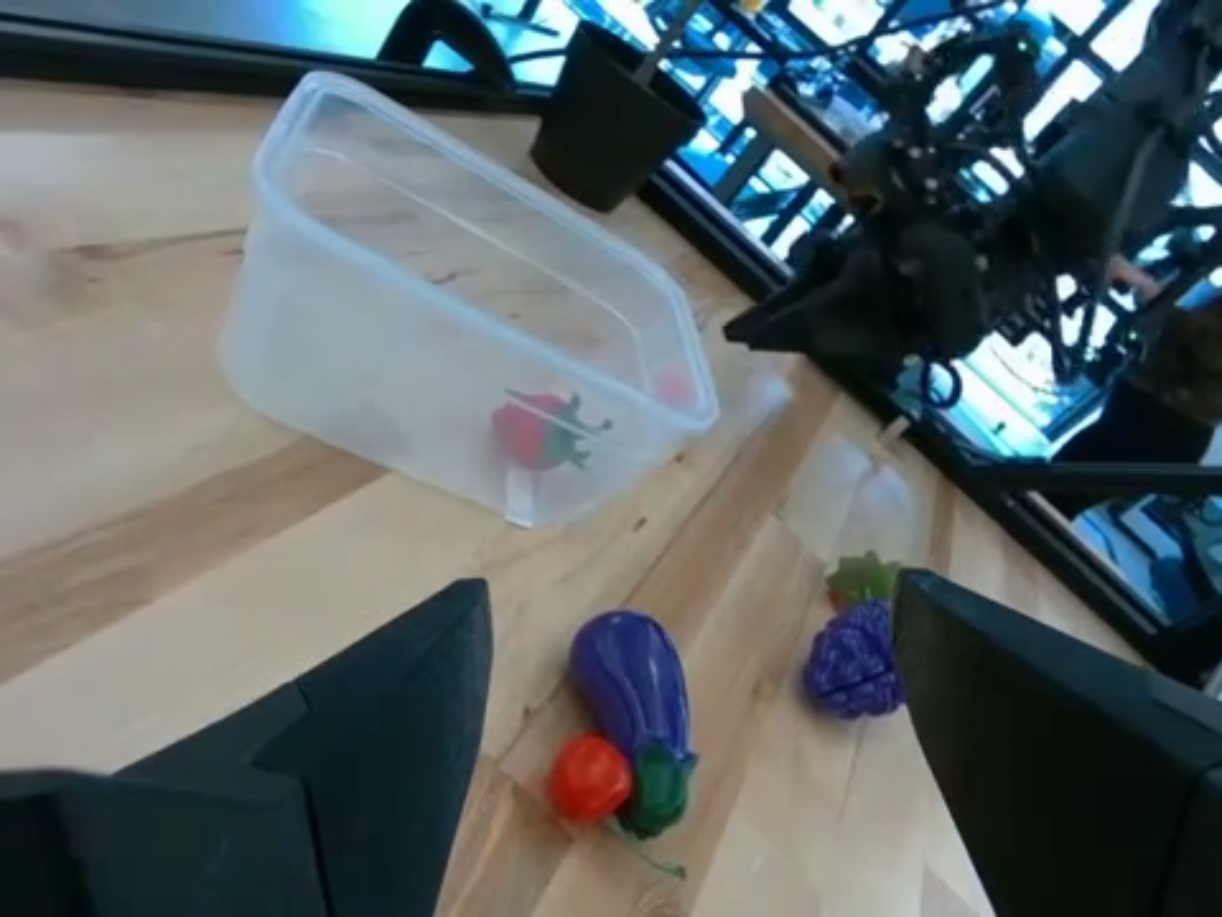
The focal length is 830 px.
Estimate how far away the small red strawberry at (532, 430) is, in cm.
28.5
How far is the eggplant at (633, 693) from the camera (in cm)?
26.9
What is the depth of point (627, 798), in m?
0.256
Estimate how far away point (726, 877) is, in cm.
27.4
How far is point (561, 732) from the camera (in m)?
0.274
